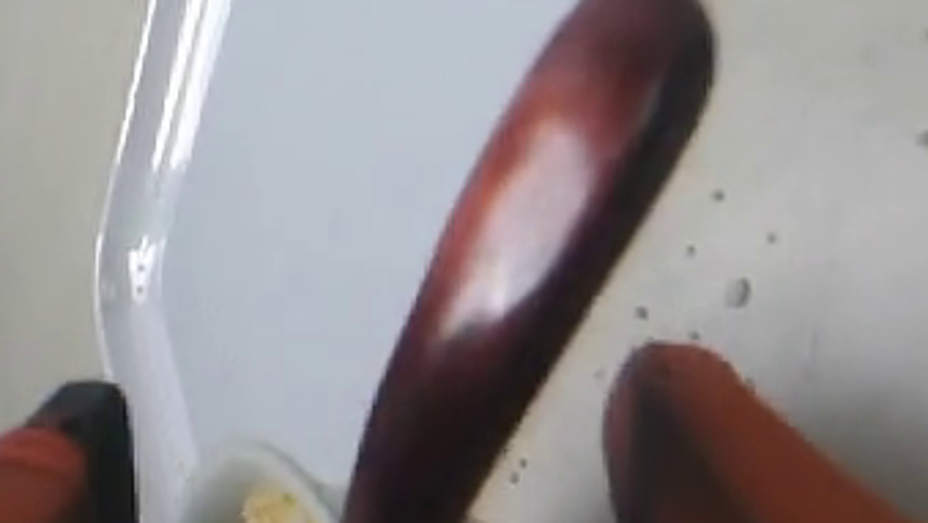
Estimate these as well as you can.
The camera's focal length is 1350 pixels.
- sideways and up-down TCP shift to the spoon: Right by 0.5 inches and up by 1.6 inches
